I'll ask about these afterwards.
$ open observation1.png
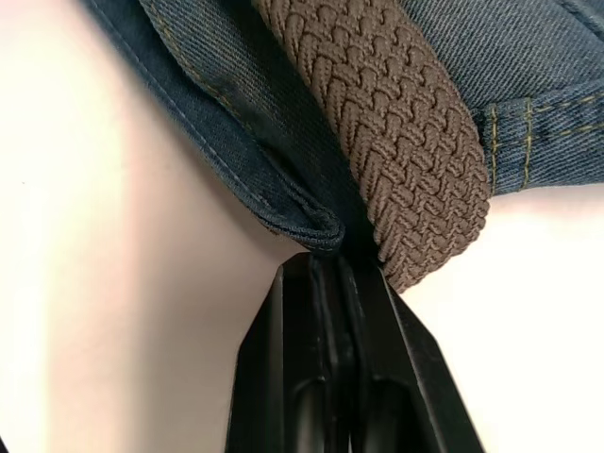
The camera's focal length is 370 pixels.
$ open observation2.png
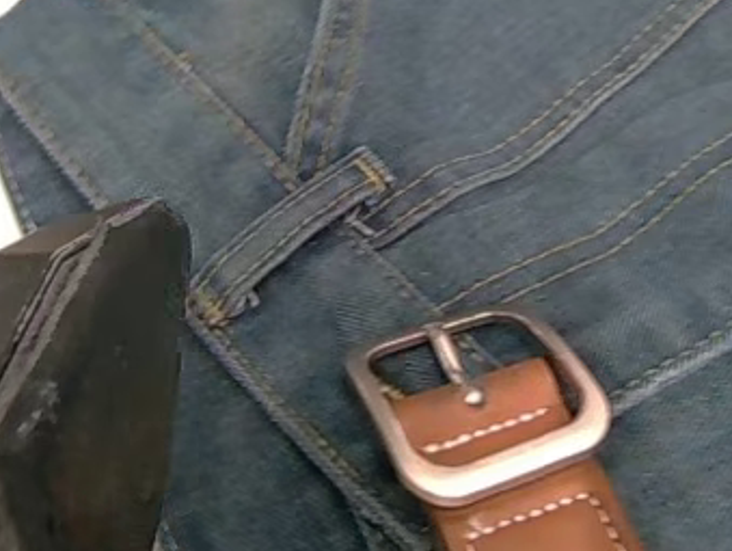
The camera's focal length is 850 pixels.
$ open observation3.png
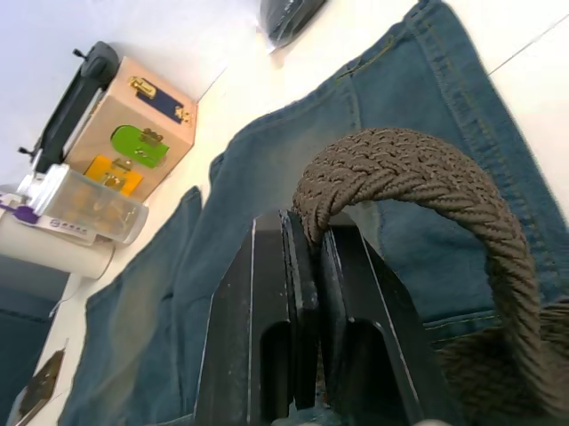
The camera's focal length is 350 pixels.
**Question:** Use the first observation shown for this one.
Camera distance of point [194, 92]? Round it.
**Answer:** 11cm, roughly.

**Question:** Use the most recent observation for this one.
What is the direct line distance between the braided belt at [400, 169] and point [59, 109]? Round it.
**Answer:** It's about 60cm.

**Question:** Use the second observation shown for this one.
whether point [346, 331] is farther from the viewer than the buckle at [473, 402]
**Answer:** yes

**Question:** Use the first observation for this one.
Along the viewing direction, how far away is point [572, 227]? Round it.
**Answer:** It's about 9cm away.

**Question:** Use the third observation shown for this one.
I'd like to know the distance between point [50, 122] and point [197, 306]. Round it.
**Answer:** 44cm

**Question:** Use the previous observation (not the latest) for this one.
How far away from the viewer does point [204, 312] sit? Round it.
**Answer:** 20cm from the camera.

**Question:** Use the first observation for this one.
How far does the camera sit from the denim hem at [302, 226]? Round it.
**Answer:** It's 9cm away.

